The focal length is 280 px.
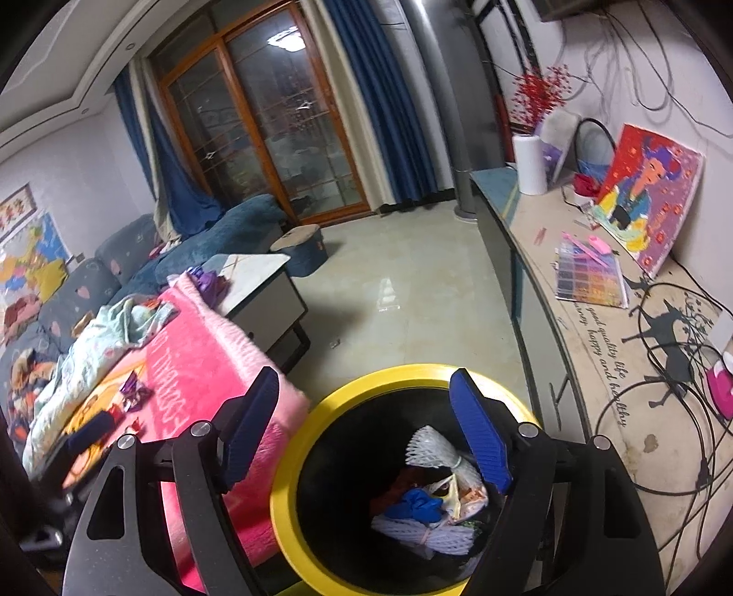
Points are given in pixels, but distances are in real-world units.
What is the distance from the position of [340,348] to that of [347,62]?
179.0 cm

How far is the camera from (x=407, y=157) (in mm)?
1756

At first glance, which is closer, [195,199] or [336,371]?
[336,371]

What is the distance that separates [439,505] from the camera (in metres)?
0.314

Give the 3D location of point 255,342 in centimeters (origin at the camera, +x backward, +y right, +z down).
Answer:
(-94.5, -38.8, 14.8)

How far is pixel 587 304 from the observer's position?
37.2 cm

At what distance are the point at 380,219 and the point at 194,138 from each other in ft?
6.920

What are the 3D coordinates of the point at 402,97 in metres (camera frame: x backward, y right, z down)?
(-1.525, 0.258, -1.370)

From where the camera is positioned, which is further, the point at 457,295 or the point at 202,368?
the point at 457,295

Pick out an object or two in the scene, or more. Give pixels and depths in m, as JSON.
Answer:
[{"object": "long counter", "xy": [596, 367], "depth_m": 0.287}]

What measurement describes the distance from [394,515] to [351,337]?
877 millimetres

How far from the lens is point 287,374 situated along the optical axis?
1.113 meters

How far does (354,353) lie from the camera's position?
43.39 inches

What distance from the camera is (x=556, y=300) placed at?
0.410 m

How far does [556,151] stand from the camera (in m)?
0.717

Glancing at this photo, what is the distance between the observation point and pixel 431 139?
1.750 meters

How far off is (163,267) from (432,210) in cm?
214.6

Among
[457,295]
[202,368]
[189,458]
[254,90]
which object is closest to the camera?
[189,458]
